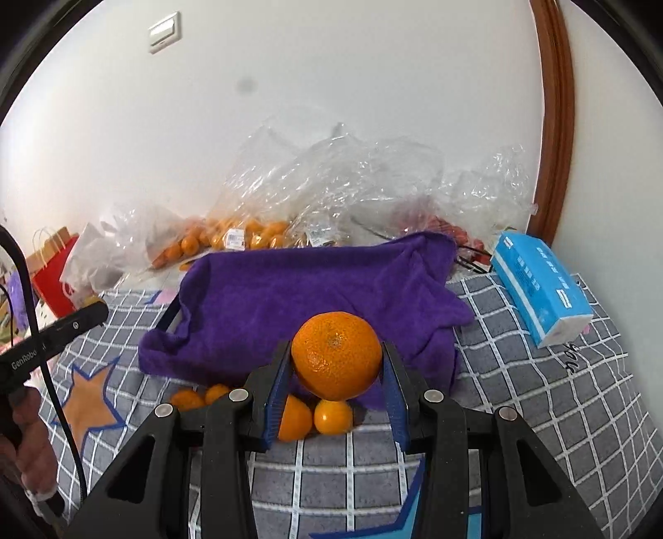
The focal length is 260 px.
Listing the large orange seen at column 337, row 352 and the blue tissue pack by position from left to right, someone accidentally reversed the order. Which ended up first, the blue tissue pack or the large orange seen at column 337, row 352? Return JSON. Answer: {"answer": "the blue tissue pack"}
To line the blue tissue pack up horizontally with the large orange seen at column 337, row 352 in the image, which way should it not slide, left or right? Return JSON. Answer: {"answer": "right"}
